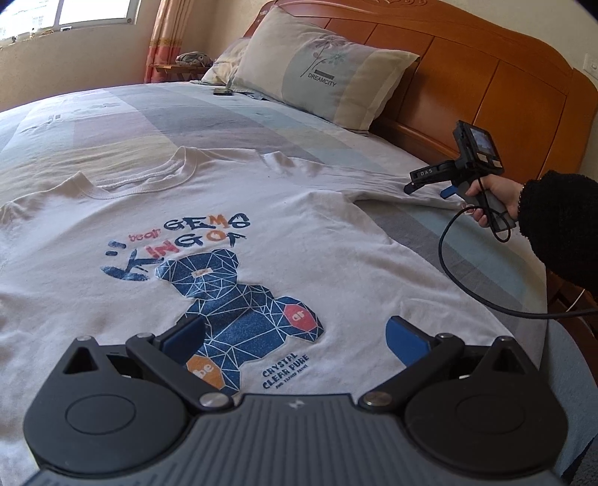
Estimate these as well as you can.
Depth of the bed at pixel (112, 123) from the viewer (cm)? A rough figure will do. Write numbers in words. Forty-five centimetres.
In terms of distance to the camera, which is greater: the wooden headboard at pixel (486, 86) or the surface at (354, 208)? The wooden headboard at pixel (486, 86).
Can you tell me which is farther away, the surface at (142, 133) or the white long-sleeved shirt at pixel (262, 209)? The surface at (142, 133).
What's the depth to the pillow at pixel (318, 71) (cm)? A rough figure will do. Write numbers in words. Seventy-seven centimetres.
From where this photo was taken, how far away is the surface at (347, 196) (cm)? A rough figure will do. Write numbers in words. Thirty-six centimetres.
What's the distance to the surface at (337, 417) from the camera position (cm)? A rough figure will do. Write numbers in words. Five centimetres.
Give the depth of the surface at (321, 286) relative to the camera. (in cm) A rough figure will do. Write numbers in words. Twenty-three centimetres.
